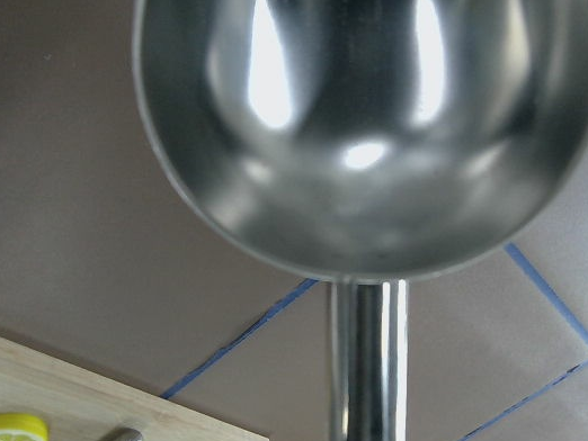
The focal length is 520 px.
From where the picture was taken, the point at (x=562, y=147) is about 12 cm away.
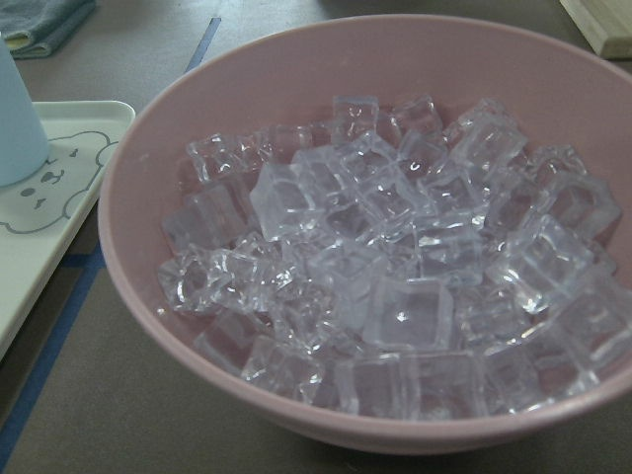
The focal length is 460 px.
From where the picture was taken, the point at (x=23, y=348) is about 23 cm away.
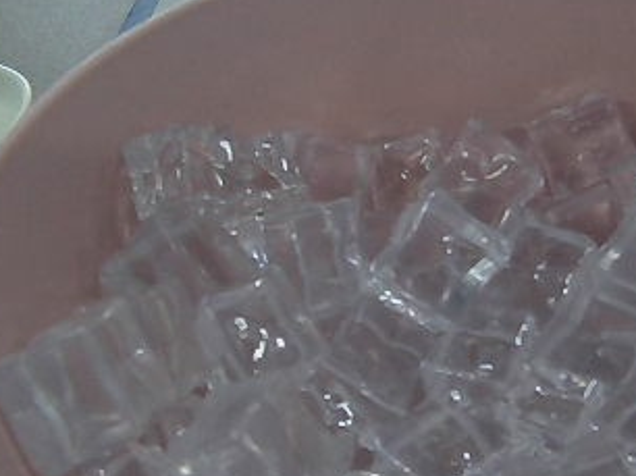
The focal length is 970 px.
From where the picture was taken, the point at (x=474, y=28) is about 25 cm away.
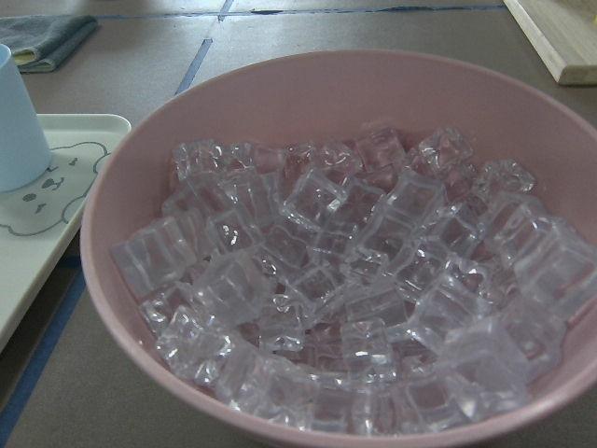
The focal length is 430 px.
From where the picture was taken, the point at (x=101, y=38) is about 51 cm away.
